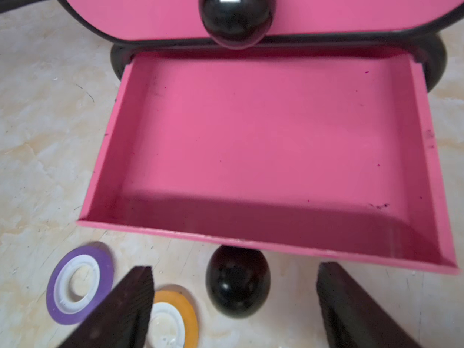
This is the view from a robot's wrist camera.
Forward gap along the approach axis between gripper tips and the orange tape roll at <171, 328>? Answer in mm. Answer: around 46 millimeters
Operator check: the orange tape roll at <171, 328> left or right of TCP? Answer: left
